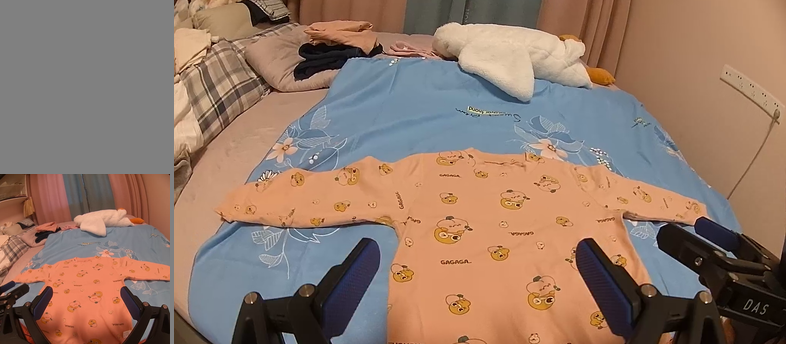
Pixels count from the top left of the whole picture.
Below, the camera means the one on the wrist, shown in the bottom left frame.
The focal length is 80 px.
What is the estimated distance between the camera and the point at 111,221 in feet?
2.104

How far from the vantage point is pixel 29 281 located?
36.7 centimetres

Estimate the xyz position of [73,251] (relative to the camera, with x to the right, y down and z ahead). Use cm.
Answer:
(-8.0, -5.5, 56.1)

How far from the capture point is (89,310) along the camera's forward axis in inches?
8.33

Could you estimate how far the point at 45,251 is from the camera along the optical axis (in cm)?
67.1

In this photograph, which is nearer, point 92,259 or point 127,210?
point 92,259

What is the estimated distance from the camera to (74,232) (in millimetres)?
743

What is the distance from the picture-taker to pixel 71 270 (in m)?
0.395

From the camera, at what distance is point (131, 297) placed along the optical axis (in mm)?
76

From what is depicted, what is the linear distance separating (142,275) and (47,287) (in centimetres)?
33.6

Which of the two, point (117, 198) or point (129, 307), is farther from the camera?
point (117, 198)

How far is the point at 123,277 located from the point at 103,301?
12.3 centimetres

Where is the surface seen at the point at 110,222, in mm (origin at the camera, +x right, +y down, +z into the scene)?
(227, -332, 644)

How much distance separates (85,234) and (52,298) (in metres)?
0.583

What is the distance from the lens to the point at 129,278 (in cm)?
27.2

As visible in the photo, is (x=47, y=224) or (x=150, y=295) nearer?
(x=150, y=295)

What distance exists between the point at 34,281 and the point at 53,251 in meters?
0.325
